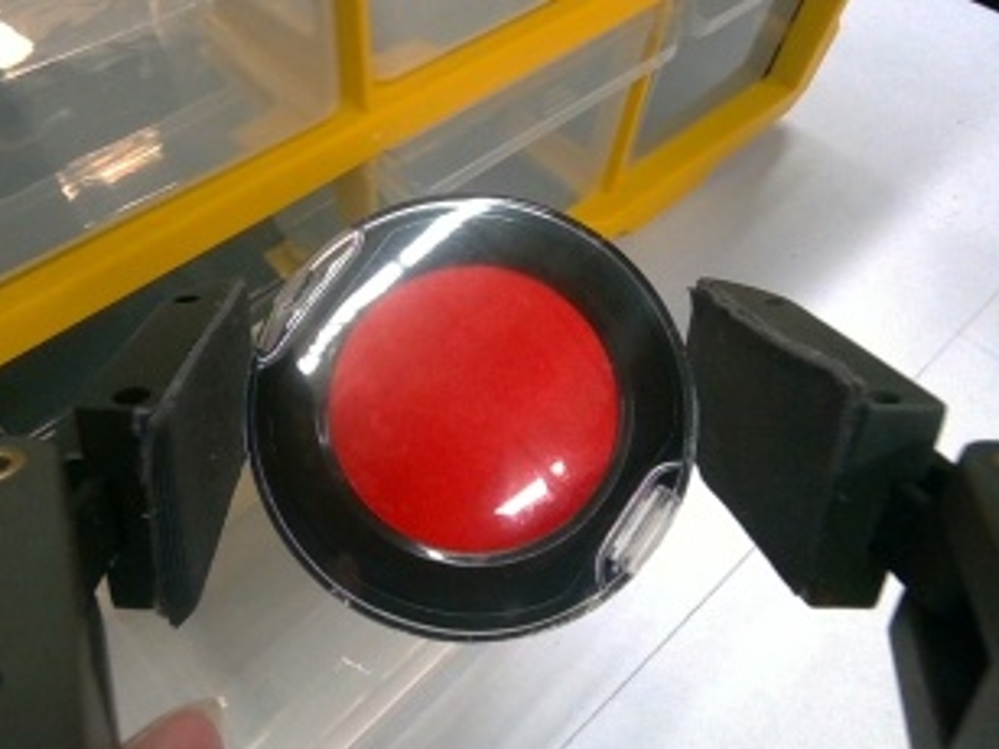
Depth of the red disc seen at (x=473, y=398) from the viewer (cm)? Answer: 9.2 centimeters
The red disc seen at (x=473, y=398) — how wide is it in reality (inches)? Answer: 1.5 inches
